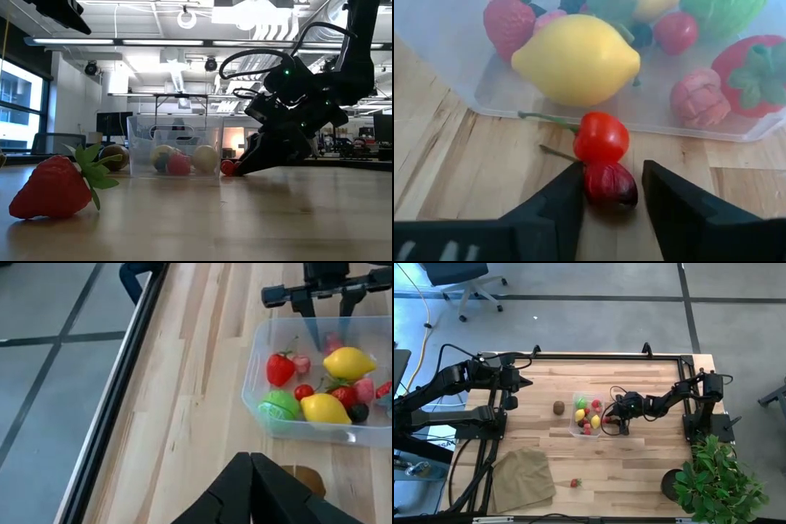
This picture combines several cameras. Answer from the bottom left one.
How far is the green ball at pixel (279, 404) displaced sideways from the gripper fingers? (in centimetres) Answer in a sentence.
Relative to the jaws, the side-to-side position of the green ball at pixel (279, 404) is 5 centimetres right.
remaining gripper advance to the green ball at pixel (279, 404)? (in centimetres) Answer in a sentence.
Depth-wise, along the approach, the green ball at pixel (279, 404) lies in front of the fingers by 27 centimetres.
